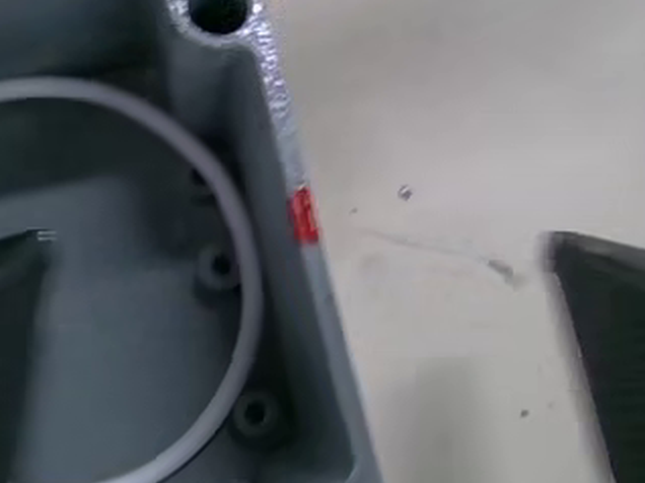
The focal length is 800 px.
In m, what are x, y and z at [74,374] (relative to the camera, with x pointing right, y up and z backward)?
(-0.037, -0.020, -0.117)

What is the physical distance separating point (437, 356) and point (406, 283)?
13mm

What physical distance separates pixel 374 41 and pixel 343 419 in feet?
0.243

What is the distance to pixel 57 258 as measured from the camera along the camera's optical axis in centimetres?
11.9

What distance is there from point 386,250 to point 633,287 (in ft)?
0.181

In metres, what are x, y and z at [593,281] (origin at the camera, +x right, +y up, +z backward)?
(0.030, -0.004, -0.095)

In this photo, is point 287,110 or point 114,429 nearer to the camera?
point 287,110

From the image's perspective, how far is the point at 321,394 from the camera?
0.320ft

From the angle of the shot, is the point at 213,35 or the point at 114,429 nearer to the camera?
the point at 213,35

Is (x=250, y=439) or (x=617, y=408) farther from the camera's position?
(x=250, y=439)

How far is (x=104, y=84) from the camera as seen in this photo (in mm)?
116

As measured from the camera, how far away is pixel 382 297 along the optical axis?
135mm

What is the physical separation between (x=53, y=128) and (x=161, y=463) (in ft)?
0.167

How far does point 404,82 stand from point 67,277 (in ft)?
0.217

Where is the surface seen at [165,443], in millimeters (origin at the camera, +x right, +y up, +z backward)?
(-23, -30, -117)

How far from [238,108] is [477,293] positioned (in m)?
0.057

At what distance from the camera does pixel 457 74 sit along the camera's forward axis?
0.142 metres

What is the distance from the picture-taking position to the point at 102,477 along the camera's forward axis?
0.113 meters

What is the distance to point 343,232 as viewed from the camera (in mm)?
135

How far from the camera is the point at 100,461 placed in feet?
0.372

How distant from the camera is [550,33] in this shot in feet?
0.481
